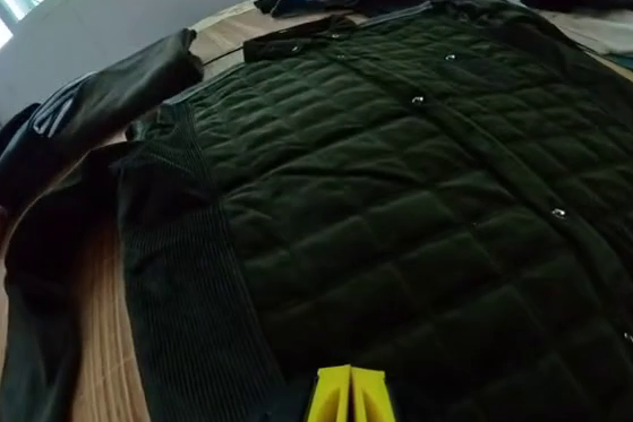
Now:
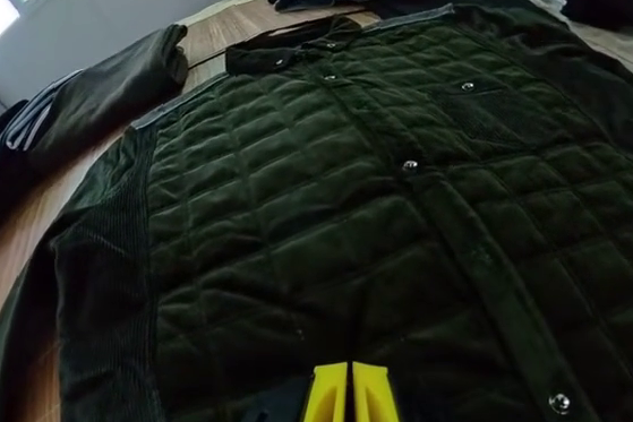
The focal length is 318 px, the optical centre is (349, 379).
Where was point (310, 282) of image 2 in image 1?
[357, 163]
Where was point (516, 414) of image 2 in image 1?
[529, 221]
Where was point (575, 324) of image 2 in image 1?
[555, 175]
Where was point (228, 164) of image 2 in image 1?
[267, 113]
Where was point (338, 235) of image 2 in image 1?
[372, 138]
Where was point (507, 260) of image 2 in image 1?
[498, 143]
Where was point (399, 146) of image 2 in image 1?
[408, 90]
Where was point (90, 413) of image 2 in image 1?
[156, 277]
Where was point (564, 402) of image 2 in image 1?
[561, 213]
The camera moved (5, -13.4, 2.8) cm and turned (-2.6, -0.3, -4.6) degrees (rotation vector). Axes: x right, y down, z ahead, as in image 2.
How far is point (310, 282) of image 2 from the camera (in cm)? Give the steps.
Match in image 1: (357, 163)
Lens distortion: too large to triangulate
Estimated depth ≈ 20.6 cm
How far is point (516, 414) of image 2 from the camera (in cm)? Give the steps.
Match in image 1: (529, 221)
Lens distortion: too large to triangulate
Estimated depth ≈ 16.3 cm
